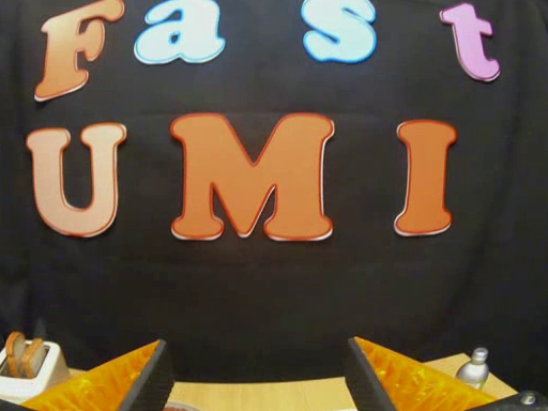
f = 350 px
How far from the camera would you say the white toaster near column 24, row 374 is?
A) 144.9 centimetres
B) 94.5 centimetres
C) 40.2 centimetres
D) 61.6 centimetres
C
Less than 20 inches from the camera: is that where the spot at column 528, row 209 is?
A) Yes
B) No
B
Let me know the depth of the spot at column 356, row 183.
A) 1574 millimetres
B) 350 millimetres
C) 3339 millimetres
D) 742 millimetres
D
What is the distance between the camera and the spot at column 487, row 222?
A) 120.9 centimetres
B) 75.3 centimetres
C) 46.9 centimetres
B
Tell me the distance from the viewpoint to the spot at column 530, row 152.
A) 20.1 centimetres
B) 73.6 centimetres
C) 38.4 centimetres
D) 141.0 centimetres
B
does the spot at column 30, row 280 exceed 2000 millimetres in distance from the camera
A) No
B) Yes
A
